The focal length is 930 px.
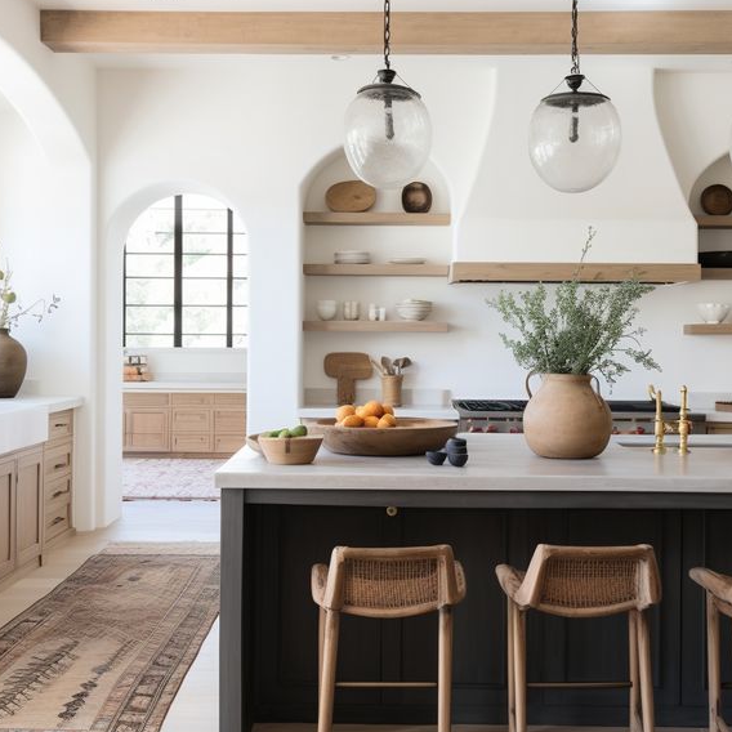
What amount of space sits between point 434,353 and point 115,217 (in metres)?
2.24

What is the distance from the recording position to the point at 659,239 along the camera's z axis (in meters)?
5.57

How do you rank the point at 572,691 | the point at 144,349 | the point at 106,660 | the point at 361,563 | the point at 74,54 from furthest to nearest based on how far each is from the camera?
the point at 144,349, the point at 74,54, the point at 106,660, the point at 572,691, the point at 361,563

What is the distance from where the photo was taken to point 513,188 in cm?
560

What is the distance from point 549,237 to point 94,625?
11.0 feet

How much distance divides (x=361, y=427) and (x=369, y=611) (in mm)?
717

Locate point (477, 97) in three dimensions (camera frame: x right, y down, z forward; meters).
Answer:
(0.70, -1.68, 5.80)

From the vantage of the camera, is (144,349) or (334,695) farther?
(144,349)

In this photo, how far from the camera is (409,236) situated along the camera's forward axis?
6.23 m

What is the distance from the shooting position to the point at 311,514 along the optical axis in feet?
9.91

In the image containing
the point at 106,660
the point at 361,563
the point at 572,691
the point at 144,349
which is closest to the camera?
the point at 361,563

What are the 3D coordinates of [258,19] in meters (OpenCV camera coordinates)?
(-0.56, -1.80, 4.82)

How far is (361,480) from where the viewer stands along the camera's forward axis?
8.71 feet

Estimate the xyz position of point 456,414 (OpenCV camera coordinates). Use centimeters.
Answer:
(55, 29, 568)

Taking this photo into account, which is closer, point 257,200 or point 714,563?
point 714,563

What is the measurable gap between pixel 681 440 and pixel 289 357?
9.86 feet

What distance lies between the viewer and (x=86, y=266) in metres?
5.73

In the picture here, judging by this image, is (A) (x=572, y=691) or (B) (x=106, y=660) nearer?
(A) (x=572, y=691)

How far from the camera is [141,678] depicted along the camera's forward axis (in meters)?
3.40

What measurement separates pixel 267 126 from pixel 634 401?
2889 mm

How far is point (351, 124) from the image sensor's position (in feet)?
10.2

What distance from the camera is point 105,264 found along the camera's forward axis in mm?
5879

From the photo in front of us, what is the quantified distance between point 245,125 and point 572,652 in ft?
13.1
